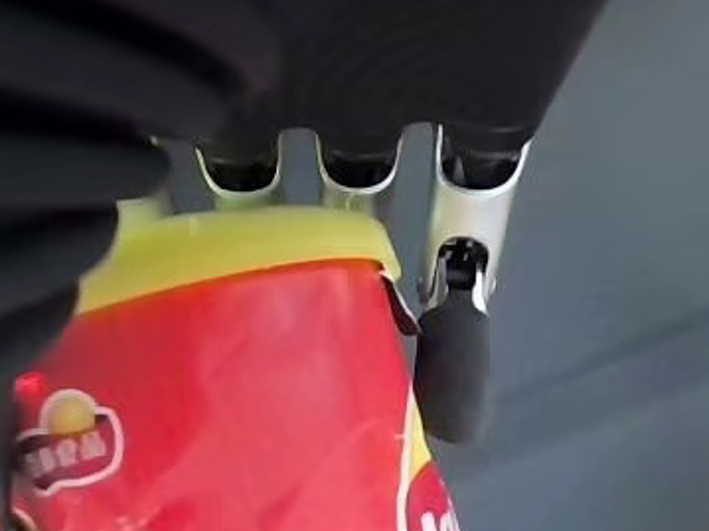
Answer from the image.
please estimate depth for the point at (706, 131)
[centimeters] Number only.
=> 30.9
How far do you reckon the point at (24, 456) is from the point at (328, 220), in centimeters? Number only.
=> 5.3
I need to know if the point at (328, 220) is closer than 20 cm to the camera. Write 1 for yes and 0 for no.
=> 1
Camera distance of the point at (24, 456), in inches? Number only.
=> 3.0
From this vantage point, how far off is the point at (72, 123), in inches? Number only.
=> 2.3
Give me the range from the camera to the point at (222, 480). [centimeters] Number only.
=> 8.0
